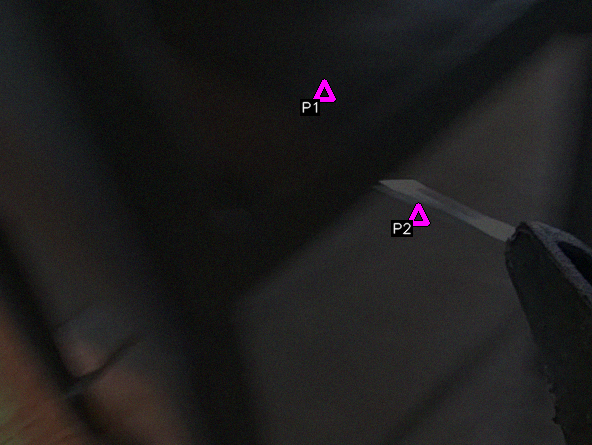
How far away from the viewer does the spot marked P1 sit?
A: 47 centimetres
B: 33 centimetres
B
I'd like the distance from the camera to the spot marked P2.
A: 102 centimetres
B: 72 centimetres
A
